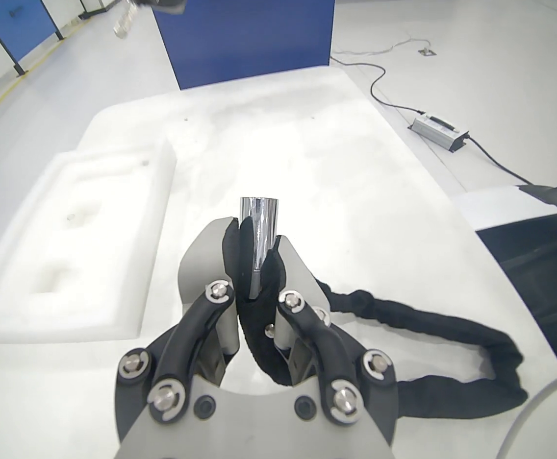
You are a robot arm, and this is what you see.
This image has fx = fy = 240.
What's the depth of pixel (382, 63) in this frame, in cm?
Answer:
196.6
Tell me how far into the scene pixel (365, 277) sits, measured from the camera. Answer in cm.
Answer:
25.6
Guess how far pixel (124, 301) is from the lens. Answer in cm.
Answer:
21.3
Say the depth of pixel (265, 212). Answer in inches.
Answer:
4.4
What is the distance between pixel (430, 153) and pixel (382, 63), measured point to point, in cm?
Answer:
114.8
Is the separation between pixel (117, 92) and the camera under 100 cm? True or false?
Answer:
False.
